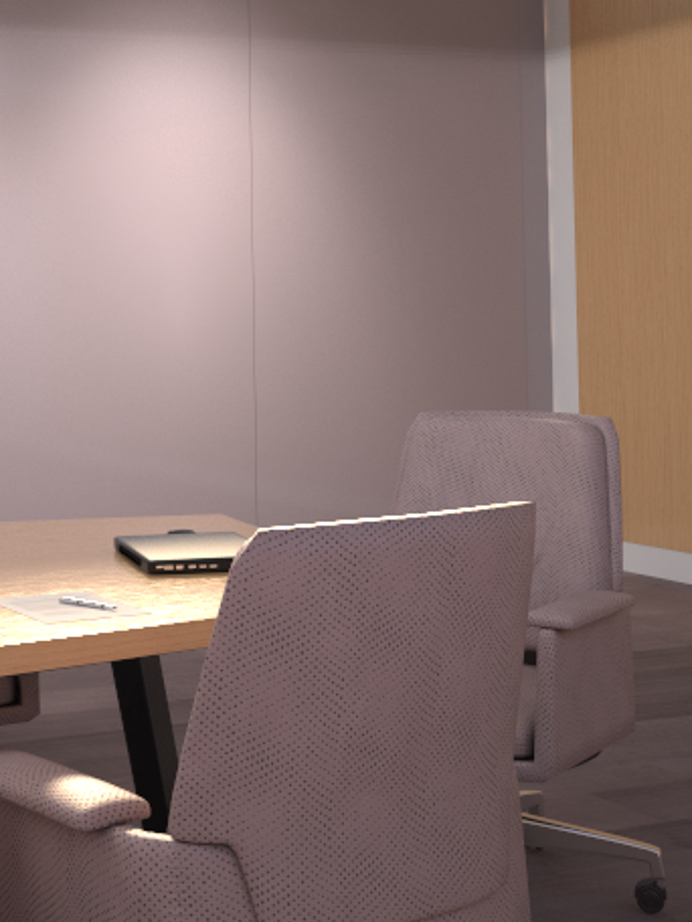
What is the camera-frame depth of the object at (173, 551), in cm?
312.8
